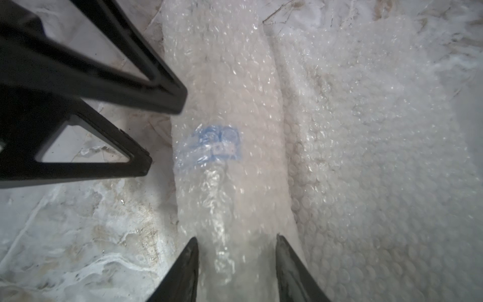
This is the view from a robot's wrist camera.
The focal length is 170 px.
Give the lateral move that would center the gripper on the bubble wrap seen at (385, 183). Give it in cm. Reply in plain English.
For the fingers to line up with the bubble wrap seen at (385, 183), the hand should shift 13.4 centimeters to the right.
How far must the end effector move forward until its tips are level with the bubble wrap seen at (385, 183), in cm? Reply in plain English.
Counting only the direction the gripper points, the bubble wrap seen at (385, 183) is ahead of the jaw tips by 6.5 centimeters.
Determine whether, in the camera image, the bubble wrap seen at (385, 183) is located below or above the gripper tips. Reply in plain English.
The bubble wrap seen at (385, 183) appears above the gripper tips in the camera image.
